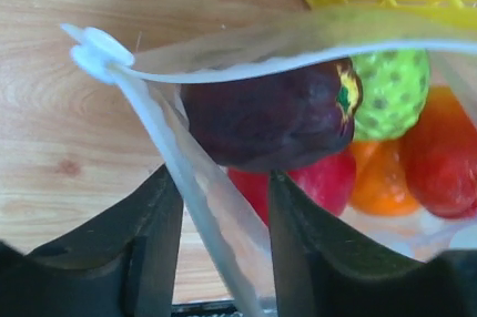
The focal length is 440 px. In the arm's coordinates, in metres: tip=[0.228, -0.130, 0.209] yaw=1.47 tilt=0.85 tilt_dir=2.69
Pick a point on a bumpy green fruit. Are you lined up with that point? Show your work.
Bumpy green fruit: pixel (393, 74)
Going straight down, the gripper lands at: (134, 124)
Gap right in the picture ≈ 0.104 m
Gap up in the picture ≈ 0.039 m
Picture right, in the arm's axes = (cos(yaw), sin(yaw)) = (cos(1.47), sin(1.47)) = (0.101, 0.995)
Picture up, in the arm's axes = (-sin(yaw), cos(yaw)) = (-0.995, 0.101)
Move = gap right · picture right + gap up · picture up = 0.104 · (0.101, 0.995) + 0.039 · (-0.995, 0.101) = (-0.028, 0.107) m
New position = tip + move = (0.228, -0.130) + (-0.028, 0.107) = (0.200, -0.023) m
Length of the move = √((-0.028)² + 0.107²) = 0.111 m
Lined up (within 0.02 m)? 0.111 ≥ 0.02, so no
